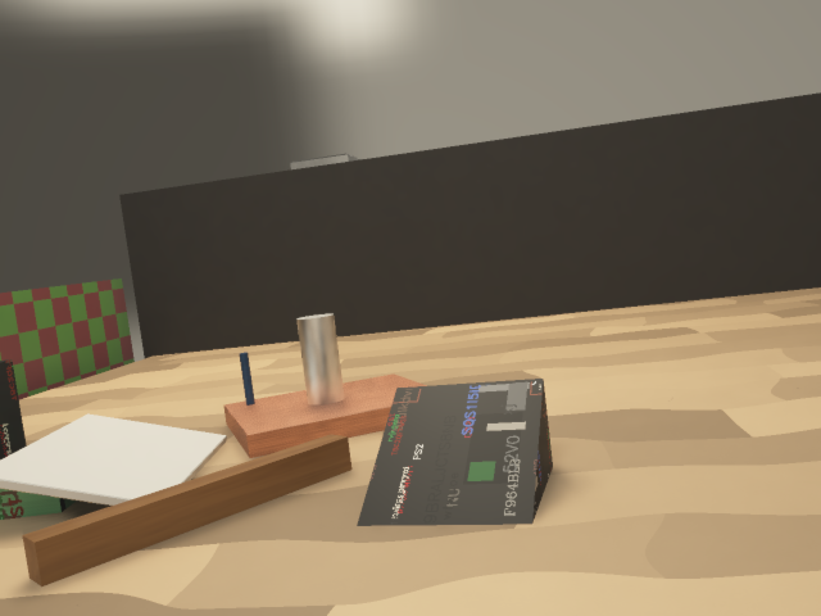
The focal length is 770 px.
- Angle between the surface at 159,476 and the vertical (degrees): 74 deg
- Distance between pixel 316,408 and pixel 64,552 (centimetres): 20 cm
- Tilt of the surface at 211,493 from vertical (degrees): 0 deg
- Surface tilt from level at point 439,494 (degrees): 31 deg
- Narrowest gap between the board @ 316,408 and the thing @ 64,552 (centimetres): 5 cm
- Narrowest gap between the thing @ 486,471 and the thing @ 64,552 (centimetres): 3 cm
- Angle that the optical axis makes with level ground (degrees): 5 deg
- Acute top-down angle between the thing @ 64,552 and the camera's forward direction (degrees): 47 deg
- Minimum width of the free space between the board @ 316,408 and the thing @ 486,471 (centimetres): 8 cm
